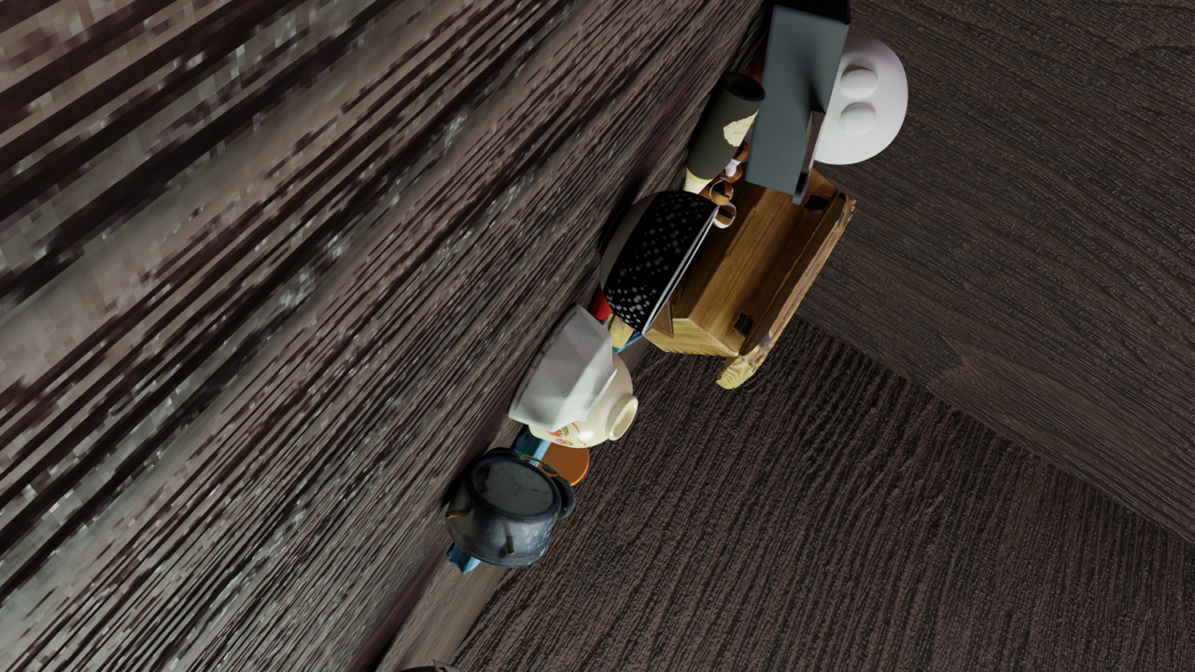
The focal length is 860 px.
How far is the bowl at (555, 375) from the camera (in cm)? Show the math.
Endpoints: (587, 310), (518, 422)
Physical span: about 11.4 cm
Apparent span = sqrt((587 - 518)^2 + (422 - 310)^2) = 132 px
Depth = focal length * physical span / apparent span = 860 * 11.4 / 132 = 74.3 cm
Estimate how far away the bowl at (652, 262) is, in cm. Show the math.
Endpoints: (685, 191), (612, 313)
Physical span: about 11.6 cm
Apparent span = sqrt((685 - 612)^2 + (313 - 191)^2) = 142 px
Depth = focal length * physical span / apparent span = 860 * 11.6 / 142 = 70.3 cm
